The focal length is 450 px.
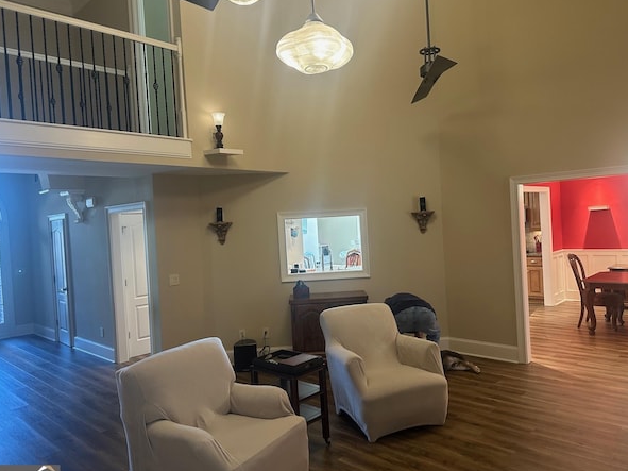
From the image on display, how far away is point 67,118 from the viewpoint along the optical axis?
6420mm

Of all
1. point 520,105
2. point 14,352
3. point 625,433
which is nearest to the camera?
point 625,433

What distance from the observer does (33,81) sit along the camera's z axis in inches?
147

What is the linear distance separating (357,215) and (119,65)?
3.71 meters

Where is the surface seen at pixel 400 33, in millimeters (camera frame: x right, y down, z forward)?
(1052, -2463, 5424)

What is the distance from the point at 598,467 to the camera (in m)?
2.88

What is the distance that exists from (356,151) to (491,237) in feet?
6.36

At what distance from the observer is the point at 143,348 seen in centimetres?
619

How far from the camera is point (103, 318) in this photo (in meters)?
6.13

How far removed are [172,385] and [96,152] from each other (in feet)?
7.74

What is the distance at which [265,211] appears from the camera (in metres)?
5.71

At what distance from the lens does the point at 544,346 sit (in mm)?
5612

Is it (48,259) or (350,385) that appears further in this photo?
(48,259)

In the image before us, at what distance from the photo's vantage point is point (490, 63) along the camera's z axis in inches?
197

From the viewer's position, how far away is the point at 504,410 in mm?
3797

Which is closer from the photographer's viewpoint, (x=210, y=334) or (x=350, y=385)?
(x=350, y=385)

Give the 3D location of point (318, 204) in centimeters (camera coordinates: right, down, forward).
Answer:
(6, -39, 571)

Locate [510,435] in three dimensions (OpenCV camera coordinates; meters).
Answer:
(1.50, 1.52, 3.36)

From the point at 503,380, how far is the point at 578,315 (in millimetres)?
3627

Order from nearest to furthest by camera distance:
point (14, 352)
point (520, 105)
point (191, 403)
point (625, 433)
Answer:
point (191, 403), point (625, 433), point (520, 105), point (14, 352)

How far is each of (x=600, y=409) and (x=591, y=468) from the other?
3.43ft

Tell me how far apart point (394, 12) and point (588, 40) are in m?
2.18
